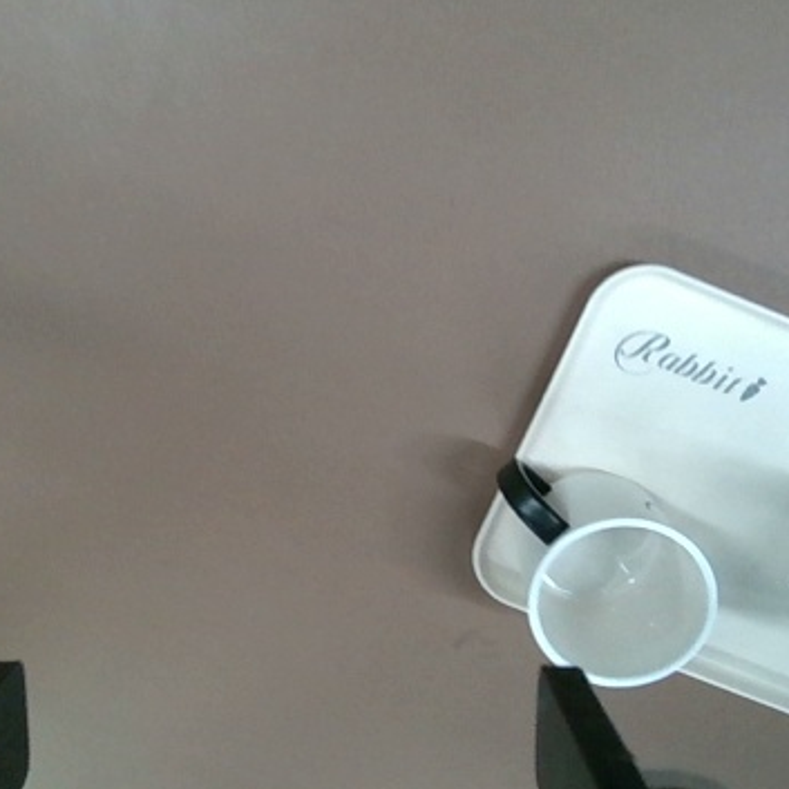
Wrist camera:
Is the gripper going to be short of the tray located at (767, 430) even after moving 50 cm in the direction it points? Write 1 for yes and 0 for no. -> 0
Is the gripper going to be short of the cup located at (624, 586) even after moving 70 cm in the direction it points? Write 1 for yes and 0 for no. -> 0
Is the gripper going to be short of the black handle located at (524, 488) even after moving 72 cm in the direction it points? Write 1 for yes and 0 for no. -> 0
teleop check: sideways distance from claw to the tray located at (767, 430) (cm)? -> 26.2 cm to the right, approximately.
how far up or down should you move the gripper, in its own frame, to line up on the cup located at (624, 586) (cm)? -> Move the gripper 9.4 cm down.
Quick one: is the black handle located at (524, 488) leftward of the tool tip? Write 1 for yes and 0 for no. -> 0
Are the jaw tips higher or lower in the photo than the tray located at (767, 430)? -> In the photo, the jaw tips appear lower than the tray located at (767, 430).
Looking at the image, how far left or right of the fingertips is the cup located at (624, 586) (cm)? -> I'd say 18.8 cm to the right.
